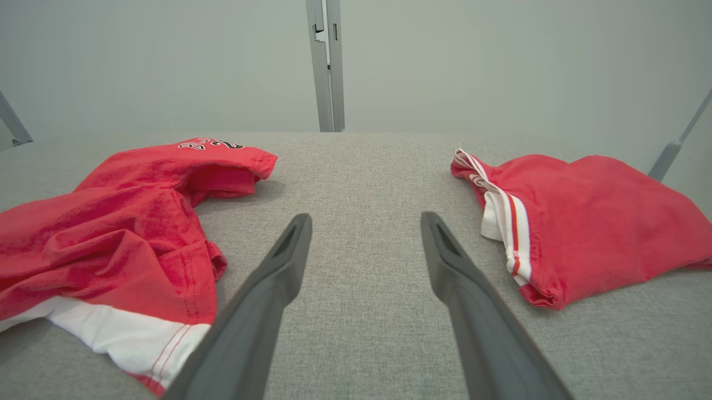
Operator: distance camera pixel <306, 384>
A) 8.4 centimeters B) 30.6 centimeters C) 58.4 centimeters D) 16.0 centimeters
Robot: D
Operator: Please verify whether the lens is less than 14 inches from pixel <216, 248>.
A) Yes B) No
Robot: A
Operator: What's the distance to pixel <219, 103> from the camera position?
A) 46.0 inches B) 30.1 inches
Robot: B
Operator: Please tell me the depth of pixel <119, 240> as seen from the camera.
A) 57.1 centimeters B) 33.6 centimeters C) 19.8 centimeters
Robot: C
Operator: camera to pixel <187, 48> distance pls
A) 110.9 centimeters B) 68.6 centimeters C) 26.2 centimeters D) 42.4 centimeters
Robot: B
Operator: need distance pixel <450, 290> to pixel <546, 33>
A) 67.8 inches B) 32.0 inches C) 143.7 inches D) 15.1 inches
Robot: B
